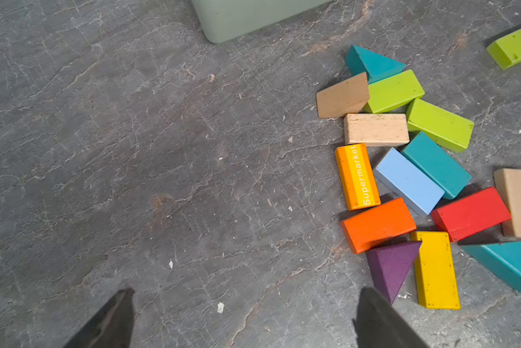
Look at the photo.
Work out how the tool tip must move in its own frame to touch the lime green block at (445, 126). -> Right 20.4 cm, down 3.3 cm and forward 21.3 cm
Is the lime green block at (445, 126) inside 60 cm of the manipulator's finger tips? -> Yep
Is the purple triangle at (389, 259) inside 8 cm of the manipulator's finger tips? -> Nope
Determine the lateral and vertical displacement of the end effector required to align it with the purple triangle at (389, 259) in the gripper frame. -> Right 12.4 cm and down 10.9 cm
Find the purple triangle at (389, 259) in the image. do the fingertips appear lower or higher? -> Lower
